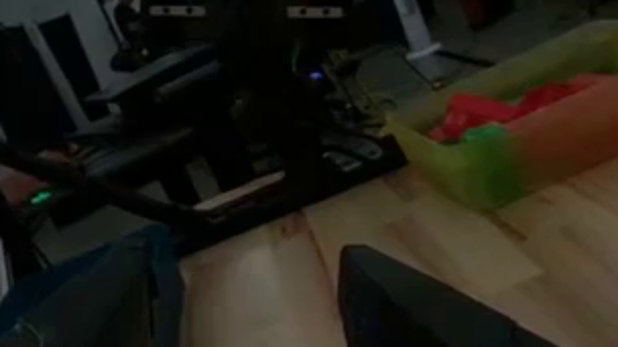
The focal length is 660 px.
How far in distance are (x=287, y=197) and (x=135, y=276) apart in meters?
0.685

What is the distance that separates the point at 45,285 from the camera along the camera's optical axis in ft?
2.321

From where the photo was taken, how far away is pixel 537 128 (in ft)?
1.901

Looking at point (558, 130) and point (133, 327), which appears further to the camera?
point (558, 130)

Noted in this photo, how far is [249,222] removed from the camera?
777 millimetres

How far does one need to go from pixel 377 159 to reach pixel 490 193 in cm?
21.1

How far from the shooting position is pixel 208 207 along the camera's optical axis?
0.871m

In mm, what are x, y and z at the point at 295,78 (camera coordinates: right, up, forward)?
(-17, 103, 719)

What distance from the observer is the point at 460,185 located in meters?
0.601

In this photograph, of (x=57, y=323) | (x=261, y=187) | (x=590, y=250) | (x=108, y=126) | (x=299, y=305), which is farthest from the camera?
(x=108, y=126)

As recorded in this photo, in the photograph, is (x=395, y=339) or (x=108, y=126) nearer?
(x=395, y=339)

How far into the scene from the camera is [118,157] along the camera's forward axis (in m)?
1.151

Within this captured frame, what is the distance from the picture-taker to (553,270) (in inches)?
18.96

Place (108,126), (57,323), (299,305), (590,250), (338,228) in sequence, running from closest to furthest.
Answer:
1. (57,323)
2. (590,250)
3. (299,305)
4. (338,228)
5. (108,126)

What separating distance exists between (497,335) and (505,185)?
1.726 ft

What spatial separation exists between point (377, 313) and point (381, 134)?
29.62 inches

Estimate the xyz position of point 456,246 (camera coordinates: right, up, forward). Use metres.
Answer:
(0.114, -0.058, 0.557)

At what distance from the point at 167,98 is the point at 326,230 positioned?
57.6 centimetres

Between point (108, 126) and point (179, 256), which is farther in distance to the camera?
point (108, 126)

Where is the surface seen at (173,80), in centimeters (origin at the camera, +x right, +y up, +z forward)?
(-24.3, 16.7, 115.9)

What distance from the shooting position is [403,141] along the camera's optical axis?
28.20 inches

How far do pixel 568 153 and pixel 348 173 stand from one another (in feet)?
0.814

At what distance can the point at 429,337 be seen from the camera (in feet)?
0.264
